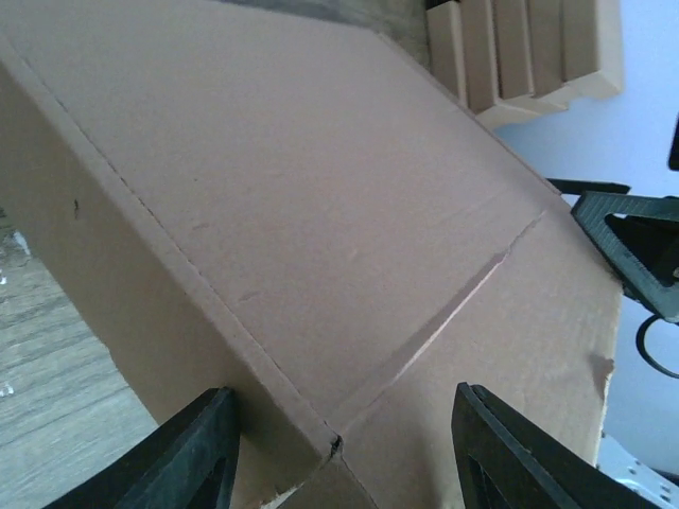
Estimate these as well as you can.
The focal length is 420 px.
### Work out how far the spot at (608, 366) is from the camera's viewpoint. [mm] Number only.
172

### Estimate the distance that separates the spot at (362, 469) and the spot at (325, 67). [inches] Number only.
7.8

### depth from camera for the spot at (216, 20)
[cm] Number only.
18.9

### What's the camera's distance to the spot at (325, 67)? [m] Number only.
0.220

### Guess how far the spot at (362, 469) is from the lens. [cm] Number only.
8.5

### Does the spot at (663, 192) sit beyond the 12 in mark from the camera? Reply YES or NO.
YES

